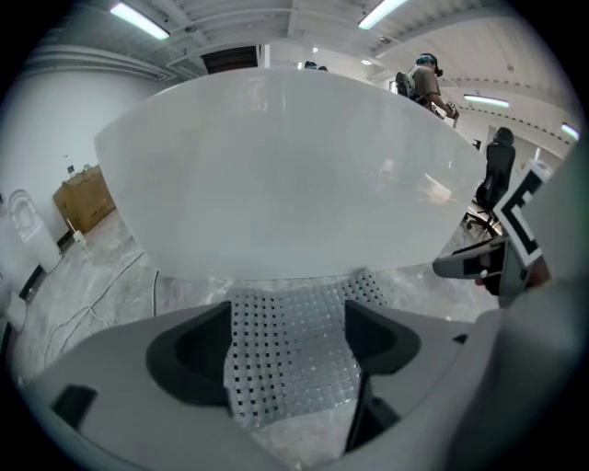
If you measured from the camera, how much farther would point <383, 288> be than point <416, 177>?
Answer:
Approximately 13.9 centimetres.
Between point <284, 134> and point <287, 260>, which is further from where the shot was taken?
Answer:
Point <287, 260>.
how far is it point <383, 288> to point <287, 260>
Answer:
Approximately 38.4 centimetres.
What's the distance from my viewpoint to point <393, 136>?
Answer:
Approximately 26.1 centimetres.
